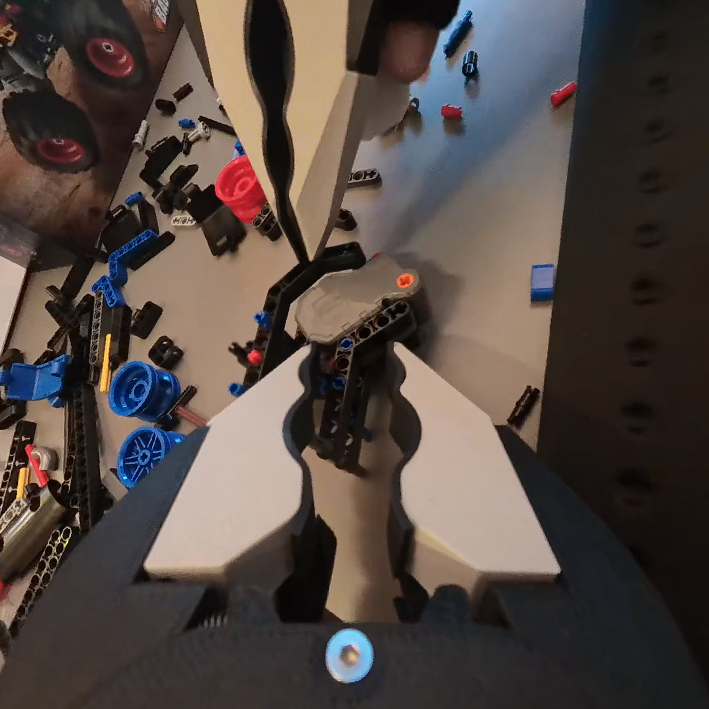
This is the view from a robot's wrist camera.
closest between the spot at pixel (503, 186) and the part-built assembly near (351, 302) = part-built assembly near (351, 302)
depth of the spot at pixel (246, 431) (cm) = 9.0
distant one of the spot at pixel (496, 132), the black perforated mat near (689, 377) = spot at pixel (496, 132)
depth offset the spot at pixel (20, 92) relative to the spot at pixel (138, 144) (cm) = -6.1
